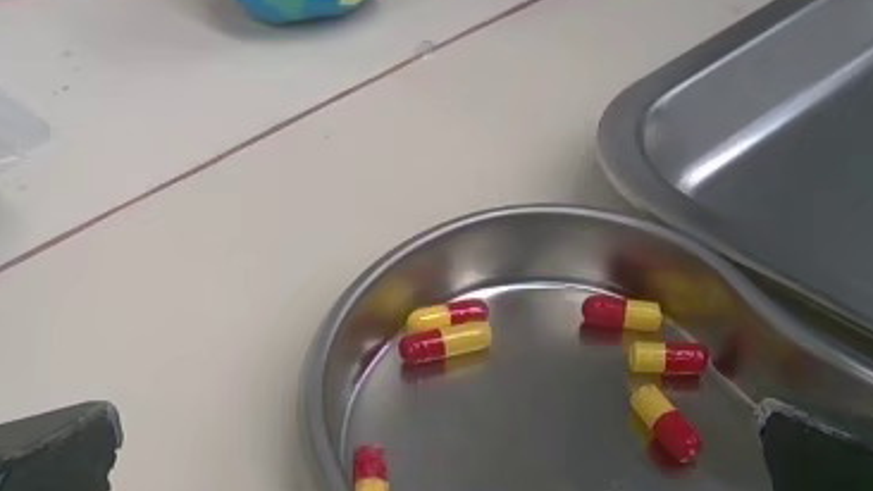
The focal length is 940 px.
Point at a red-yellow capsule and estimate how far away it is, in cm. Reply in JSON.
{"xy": [428, 346], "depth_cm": 22.9}
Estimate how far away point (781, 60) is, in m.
0.300
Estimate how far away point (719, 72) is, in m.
0.284
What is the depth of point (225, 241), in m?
0.268
